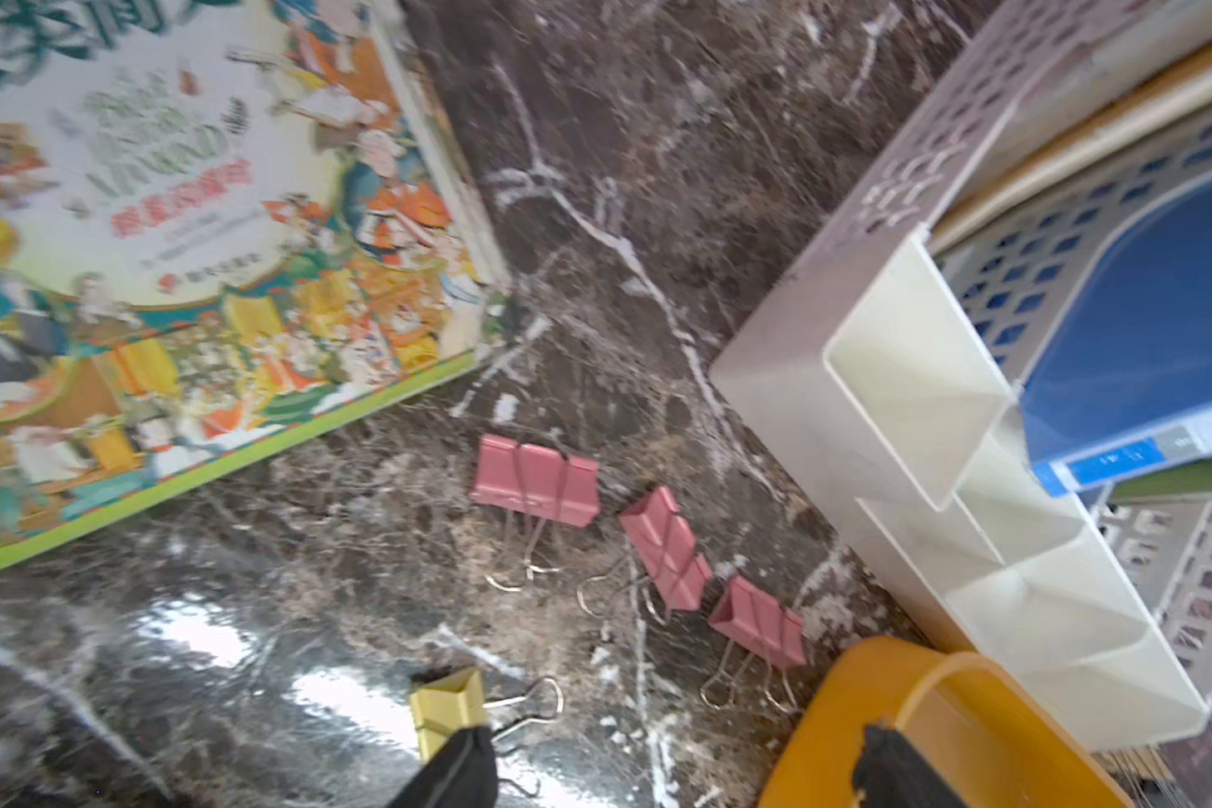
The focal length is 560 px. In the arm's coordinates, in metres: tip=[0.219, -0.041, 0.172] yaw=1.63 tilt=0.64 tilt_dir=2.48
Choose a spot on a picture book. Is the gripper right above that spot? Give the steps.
Picture book: pixel (156, 247)
Going straight down, the gripper lands at: (509, 565)
Offset right in the image: about -0.115 m
Offset up in the image: about 0.112 m
Image right, in the arm's axes = (cos(yaw), sin(yaw)) = (cos(1.63), sin(1.63)) = (-0.059, 0.998)
Image up, in the arm's axes = (-sin(yaw), cos(yaw)) = (-0.998, -0.059)
Move = offset right * image right + offset up * image up = -0.115 * (-0.059, 0.998) + 0.112 * (-0.998, -0.059) = (-0.105, -0.121) m
Target = tip + move = (0.219, -0.041) + (-0.105, -0.121) = (0.114, -0.162) m
Length of the move = sqrt((-0.105)^2 + (-0.121)^2) = 0.160 m
Lined up (within 0.02 m)? 0.160 >= 0.02, so no
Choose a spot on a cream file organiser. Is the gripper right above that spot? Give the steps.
Cream file organiser: pixel (916, 392)
Going straight down, the gripper lands at: (509, 565)
Offset right in the image: about 0.186 m
Offset up in the image: about 0.071 m
Image right, in the arm's axes = (cos(yaw), sin(yaw)) = (cos(1.63), sin(1.63)) = (-0.059, 0.998)
Image up, in the arm's axes = (-sin(yaw), cos(yaw)) = (-0.998, -0.059)
Move = offset right * image right + offset up * image up = 0.186 * (-0.059, 0.998) + 0.071 * (-0.998, -0.059) = (-0.082, 0.181) m
Target = tip + move = (0.219, -0.041) + (-0.082, 0.181) = (0.137, 0.140) m
Length of the move = sqrt((-0.082)^2 + 0.181^2) = 0.199 m
Lined up (within 0.02 m)? 0.199 >= 0.02, so no
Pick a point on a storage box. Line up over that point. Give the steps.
Storage box: pixel (1020, 772)
Going straight down, the gripper lands at: (509, 565)
Offset right in the image: about 0.331 m
Offset up in the image: about -0.162 m
Image right, in the arm's axes = (cos(yaw), sin(yaw)) = (cos(1.63), sin(1.63)) = (-0.059, 0.998)
Image up, in the arm's axes = (-sin(yaw), cos(yaw)) = (-0.998, -0.059)
Move = offset right * image right + offset up * image up = 0.331 * (-0.059, 0.998) + (-0.162) * (-0.998, -0.059) = (0.142, 0.340) m
Target = tip + move = (0.219, -0.041) + (0.142, 0.340) = (0.361, 0.299) m
Length of the move = sqrt(0.142^2 + 0.340^2) = 0.368 m
Lined up already (within 0.02 m)? 0.368 >= 0.02, so no
